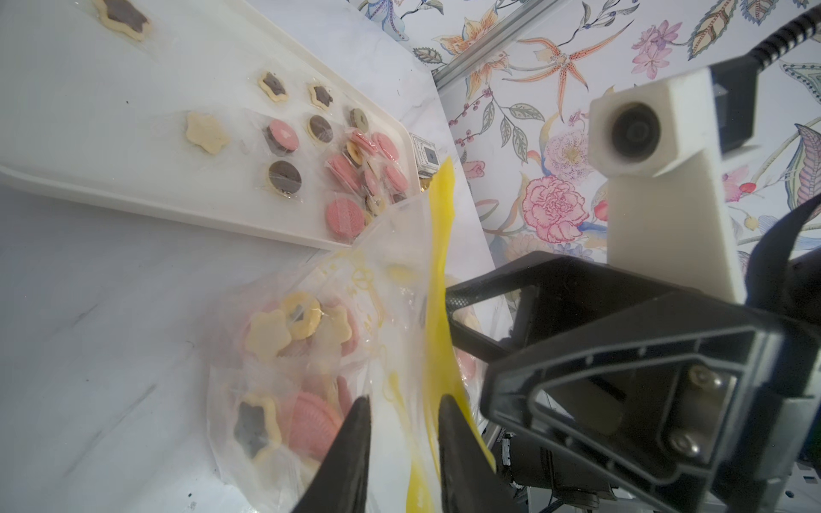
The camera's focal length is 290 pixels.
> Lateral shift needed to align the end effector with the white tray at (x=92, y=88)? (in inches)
Left: 7.9in
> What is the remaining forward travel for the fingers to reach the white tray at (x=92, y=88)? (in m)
Around 0.144m
